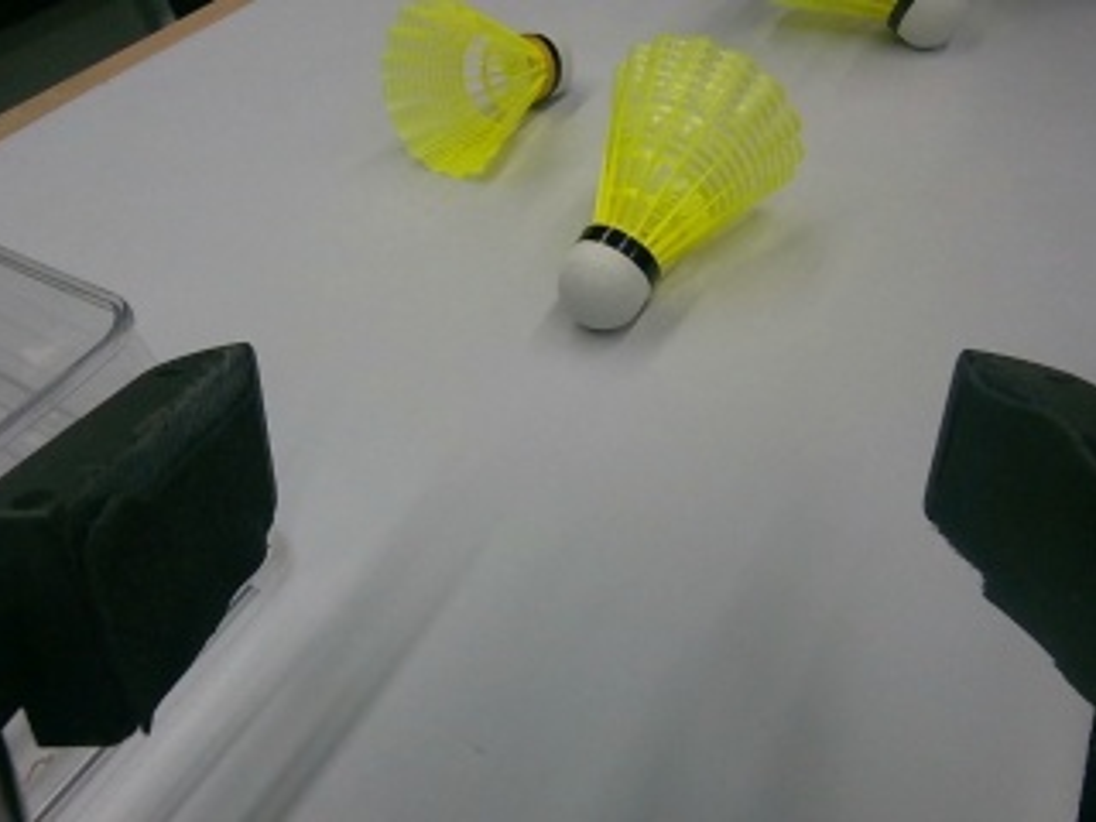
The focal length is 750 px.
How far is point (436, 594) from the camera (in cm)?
17.3
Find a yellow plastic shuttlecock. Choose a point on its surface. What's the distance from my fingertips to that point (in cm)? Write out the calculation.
Where the fingertips would meet: at (614, 424), depth: about 11.2 cm
Yellow plastic shuttlecock: at (470, 73), depth: about 30.0 cm
Ahead = object depth - fingertip depth = 30.0 - 11.2 = 18.8 cm
Right of the fingertips: about -4.1 cm
Down from the fingertips: about -13.9 cm
Total distance = sqrt(ahead^2 + right^2 + down^2) = sqrt(18.8^2 + (-4.1)^2 + (-13.9)^2) = 23.7 cm
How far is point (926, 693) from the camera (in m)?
0.143
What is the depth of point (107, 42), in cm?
163.1
